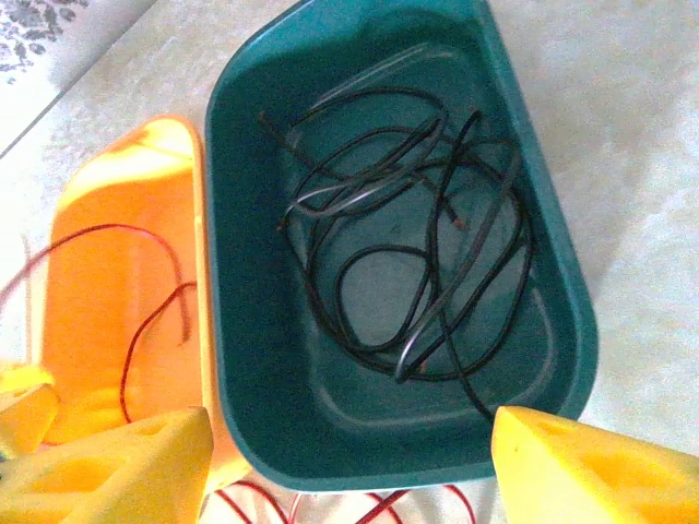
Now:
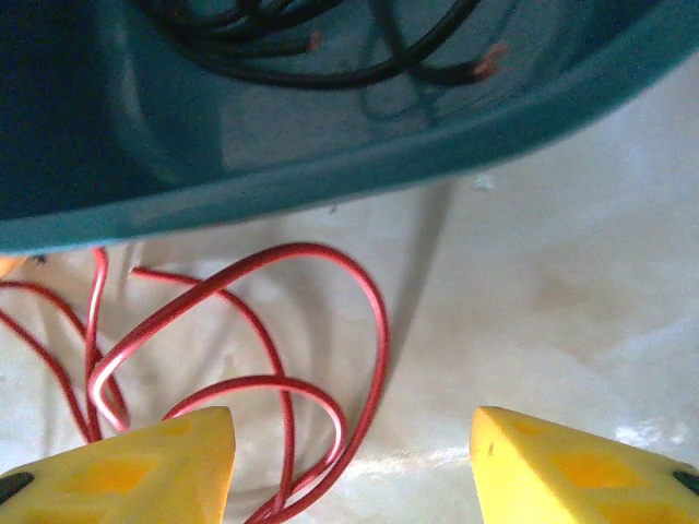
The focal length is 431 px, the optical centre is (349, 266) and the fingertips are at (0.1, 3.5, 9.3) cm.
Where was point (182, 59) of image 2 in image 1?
[354, 361]
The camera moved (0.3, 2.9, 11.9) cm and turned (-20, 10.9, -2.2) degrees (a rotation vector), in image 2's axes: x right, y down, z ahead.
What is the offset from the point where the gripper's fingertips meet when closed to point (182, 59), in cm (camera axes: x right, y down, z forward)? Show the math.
Match in image 1: (354, 361)
Lens distortion: small
With the camera's turn undone = (354, 361) rotated by (20, -10.9, 2.2) degrees = (270, 207)
Disparity in y = 207 - 59 = 148 px
Pixels from centre = 207 - 266 = -59 px
Depth = (focal length * move down - pixels from centre * move ahead) / disparity = (431 * 2.9 - (-59) * 11.9) / 148 = (1249.9 - (-702.1)) / 148 = 1952 / 148 = 13.2 cm
Right of the camera = (x - centre x) * depth / focal length = (182 - 349) * 13.2 / 431 = -5.1 cm
Down from the camera = (y - centre y) * depth / focal length = (59 - 266) * 13.2 / 431 = -6.3 cm
From the fingertips = (right, down, depth) - fingertips = (-5.1, -6.3, 13.2) - (0.1, 3.5, 9.3) = (-5.2, -9.8, 3.9) cm
Between the fingers? no
